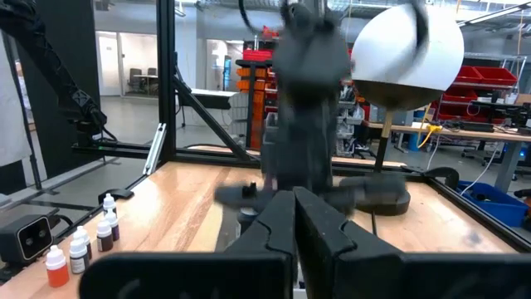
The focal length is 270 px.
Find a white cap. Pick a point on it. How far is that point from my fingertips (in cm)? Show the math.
Where the fingertips would meet: pixel (294, 196), depth ≈ 10.9 cm
White cap: pixel (56, 261), depth ≈ 30.7 cm
Ahead = object depth - fingertip depth = 30.7 - 10.9 = 19.8 cm
Right of the fingertips ≈ -25.4 cm
Down from the fingertips ≈ 10.8 cm
Distance = √(ahead² + right² + down²) = √(19.8² + (-25.4)² + 10.8²) = 34.0 cm
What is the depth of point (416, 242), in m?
0.458
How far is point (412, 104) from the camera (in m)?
0.507
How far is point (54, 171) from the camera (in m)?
2.452
